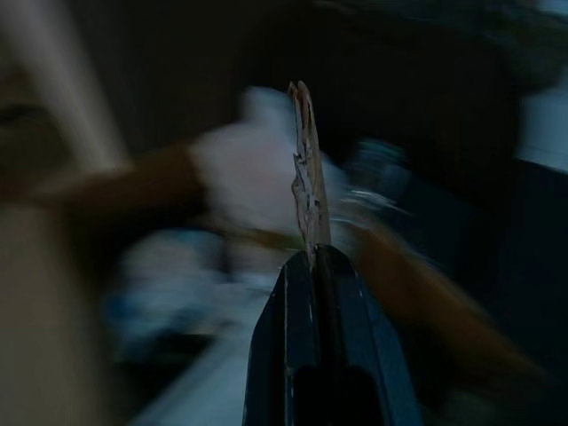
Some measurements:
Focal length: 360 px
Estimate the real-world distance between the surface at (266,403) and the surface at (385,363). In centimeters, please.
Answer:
Around 2 centimeters, point to point.
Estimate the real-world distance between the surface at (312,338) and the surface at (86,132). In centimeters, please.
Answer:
Around 101 centimeters, point to point.
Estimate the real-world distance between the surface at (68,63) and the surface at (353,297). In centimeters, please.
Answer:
Around 104 centimeters, point to point.
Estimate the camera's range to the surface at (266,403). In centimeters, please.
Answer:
The surface at (266,403) sits about 6 centimeters away.
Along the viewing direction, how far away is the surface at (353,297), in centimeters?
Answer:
8 centimeters, roughly.
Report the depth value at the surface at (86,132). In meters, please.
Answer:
The depth is 0.91 meters.
